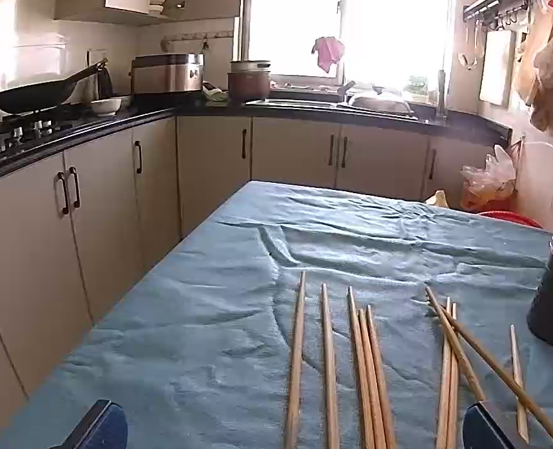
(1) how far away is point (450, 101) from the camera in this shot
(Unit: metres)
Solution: 1.88 m.
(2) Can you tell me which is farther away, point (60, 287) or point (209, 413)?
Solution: Point (60, 287).
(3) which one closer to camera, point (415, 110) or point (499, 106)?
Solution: Point (499, 106).
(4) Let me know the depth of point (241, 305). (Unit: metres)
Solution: 0.37 m.
